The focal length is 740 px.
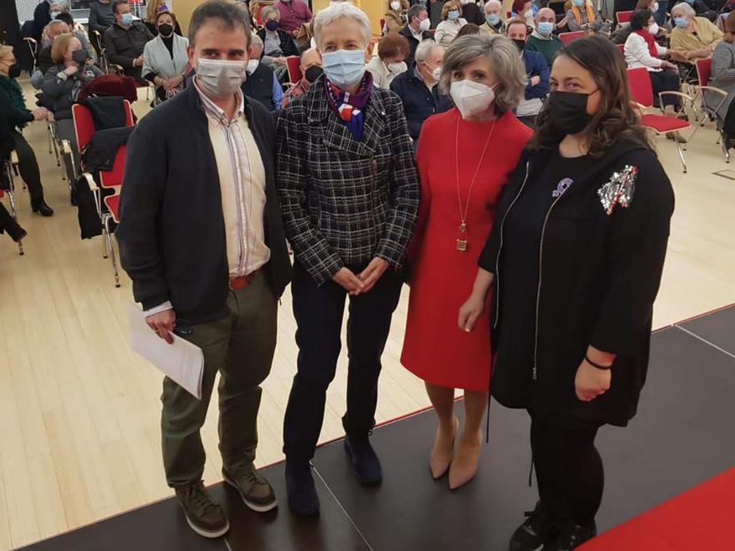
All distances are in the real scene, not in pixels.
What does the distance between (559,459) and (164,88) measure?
582 cm

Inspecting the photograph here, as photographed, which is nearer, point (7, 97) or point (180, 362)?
point (180, 362)

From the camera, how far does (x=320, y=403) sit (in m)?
2.57

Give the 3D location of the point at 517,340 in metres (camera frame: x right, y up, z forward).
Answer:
(0.44, -0.19, 2.20)

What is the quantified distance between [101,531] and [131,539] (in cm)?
14

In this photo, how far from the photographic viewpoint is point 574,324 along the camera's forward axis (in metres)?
2.07

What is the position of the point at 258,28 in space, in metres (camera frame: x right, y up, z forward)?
(-1.54, 3.49, 10.36)

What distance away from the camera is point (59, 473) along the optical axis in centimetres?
303

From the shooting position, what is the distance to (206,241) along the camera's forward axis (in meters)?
2.15

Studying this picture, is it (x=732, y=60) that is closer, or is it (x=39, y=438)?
(x=39, y=438)

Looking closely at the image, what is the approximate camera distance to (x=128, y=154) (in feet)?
6.79

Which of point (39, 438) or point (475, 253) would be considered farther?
point (39, 438)

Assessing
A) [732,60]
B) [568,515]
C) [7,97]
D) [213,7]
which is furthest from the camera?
[732,60]

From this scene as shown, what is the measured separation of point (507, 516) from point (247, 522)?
0.95 m

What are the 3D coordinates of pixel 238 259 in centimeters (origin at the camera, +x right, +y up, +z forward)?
(-40, 5, 226)

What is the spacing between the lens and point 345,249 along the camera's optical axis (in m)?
2.34

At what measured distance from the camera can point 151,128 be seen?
2056mm

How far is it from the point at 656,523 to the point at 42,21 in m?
11.3

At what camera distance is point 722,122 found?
7494mm

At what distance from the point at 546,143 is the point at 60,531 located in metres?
2.20

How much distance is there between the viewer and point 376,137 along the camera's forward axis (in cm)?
231

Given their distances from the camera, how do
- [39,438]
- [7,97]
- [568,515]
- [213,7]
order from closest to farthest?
[213,7]
[568,515]
[39,438]
[7,97]

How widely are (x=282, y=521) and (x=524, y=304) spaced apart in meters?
1.25
